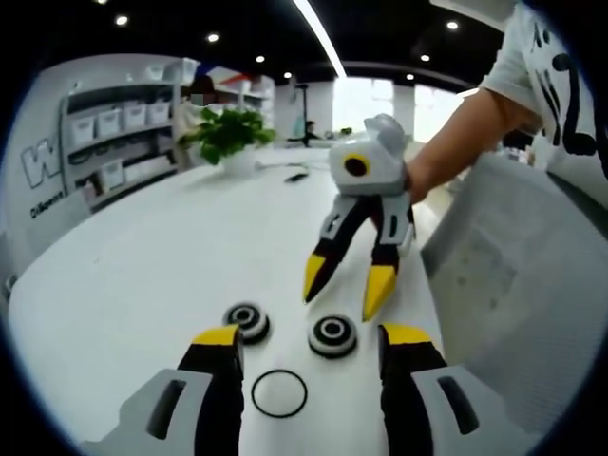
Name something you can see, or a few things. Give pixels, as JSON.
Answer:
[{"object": "loose black rubber ring", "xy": [280, 392]}]

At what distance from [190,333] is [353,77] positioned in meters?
5.632

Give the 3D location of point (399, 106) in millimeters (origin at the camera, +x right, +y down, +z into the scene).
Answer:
(2250, -3137, 3936)

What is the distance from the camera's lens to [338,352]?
0.467ft

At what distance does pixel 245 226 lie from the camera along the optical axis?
1.214 feet

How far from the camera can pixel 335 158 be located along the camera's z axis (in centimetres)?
19.0

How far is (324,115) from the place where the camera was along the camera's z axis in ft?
14.897

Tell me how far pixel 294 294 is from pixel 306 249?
0.092m

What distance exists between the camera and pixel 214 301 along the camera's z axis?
0.674ft

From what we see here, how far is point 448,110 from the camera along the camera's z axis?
348.4 cm

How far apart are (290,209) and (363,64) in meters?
4.928

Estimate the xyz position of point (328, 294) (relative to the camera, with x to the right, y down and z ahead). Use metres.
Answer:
(0.022, 0.069, 0.218)

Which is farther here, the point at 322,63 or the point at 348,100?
the point at 348,100

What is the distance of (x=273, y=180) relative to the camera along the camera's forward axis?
0.686 metres

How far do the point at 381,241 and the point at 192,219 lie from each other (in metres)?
0.403

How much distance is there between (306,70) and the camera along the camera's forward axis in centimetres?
407.4

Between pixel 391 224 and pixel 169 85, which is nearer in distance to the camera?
pixel 391 224

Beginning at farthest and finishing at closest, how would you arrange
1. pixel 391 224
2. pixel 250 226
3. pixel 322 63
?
pixel 322 63
pixel 250 226
pixel 391 224
